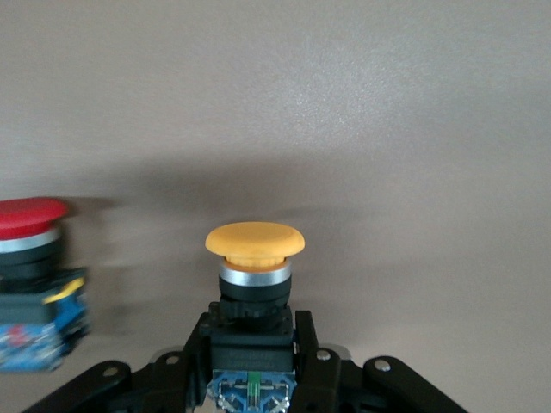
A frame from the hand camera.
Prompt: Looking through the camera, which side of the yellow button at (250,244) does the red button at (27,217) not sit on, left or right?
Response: Right

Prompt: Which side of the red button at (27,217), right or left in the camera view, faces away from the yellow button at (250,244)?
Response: Left

